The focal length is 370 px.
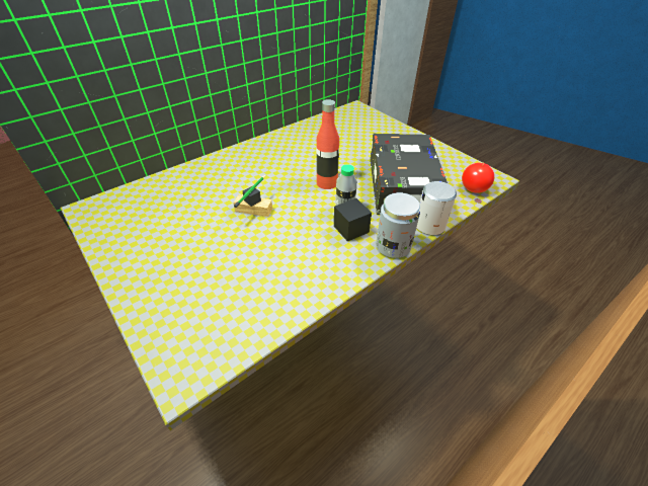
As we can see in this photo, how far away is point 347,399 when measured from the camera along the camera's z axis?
1467mm

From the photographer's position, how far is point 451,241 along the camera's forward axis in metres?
2.11

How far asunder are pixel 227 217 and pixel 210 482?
96.7 centimetres

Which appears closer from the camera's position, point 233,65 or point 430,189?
point 430,189

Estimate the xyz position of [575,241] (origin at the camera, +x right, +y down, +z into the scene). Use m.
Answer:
(1.463, -0.009, 2.125)

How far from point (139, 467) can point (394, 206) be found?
1.30 metres

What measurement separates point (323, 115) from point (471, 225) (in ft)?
5.32

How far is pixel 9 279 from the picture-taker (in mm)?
1879

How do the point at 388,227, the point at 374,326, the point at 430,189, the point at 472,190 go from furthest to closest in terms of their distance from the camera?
the point at 374,326 → the point at 472,190 → the point at 430,189 → the point at 388,227

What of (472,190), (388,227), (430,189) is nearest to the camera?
(388,227)

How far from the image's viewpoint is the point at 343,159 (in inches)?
43.76

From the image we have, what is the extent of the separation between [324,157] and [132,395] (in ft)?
4.12

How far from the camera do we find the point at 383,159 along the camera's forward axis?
3.124 ft

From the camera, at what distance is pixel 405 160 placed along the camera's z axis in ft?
3.12

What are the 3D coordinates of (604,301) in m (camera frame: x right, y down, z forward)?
(1.403, 0.291, 1.825)

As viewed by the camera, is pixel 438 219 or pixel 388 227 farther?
pixel 438 219

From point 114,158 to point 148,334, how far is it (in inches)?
20.71

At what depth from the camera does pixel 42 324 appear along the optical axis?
1.70 m

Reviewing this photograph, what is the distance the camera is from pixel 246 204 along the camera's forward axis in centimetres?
90.6

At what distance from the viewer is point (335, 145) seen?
3.003ft

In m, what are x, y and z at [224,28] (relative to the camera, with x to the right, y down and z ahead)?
(-0.259, -0.556, 0.949)

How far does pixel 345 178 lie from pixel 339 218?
0.309ft

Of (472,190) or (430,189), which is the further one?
(472,190)
